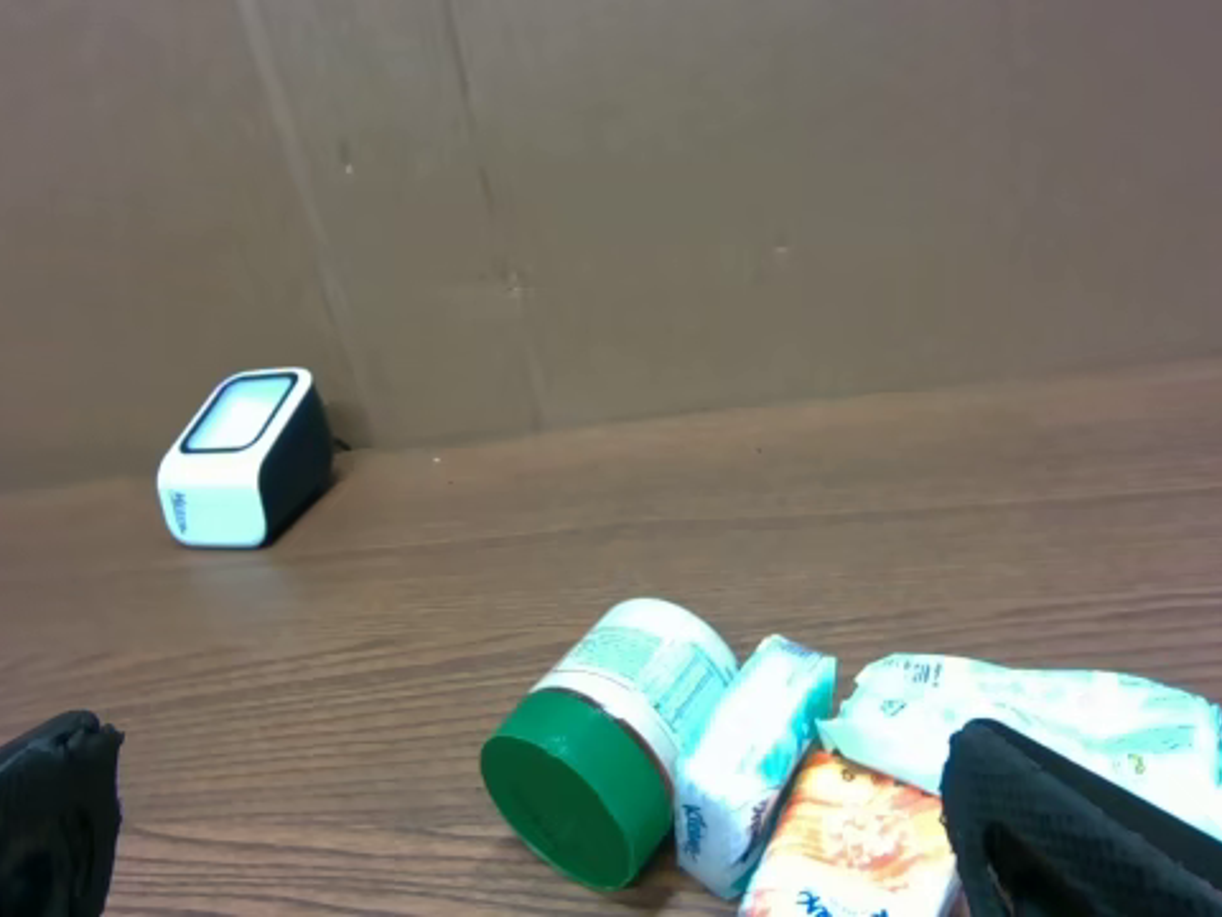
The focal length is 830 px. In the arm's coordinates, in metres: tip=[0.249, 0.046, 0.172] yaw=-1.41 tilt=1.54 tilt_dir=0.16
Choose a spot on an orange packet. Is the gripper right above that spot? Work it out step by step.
Orange packet: at (859, 854)
Where the gripper would land: below the image
Error right in the image ≈ 0.063 m
Error up in the image ≈ 0.100 m
Image right, in the arm's axes = (cos(yaw), sin(yaw)) = (cos(-1.41), sin(-1.41)) = (0.160, -0.987)
Image up, in the arm's axes = (-sin(yaw), cos(yaw)) = (0.987, 0.160)
Move = error right × image right + error up × image up = 0.063 × (0.160, -0.987) + 0.100 × (0.987, 0.160) = (0.109, -0.046) m
Target = tip + move = (0.249, 0.046) + (0.109, -0.046) = (0.358, 0.000) m
Length of the move = √(0.109² + (-0.046)²) = 0.118 m
Lined up (within 0.02 m)? 0.118 ≥ 0.02, so no
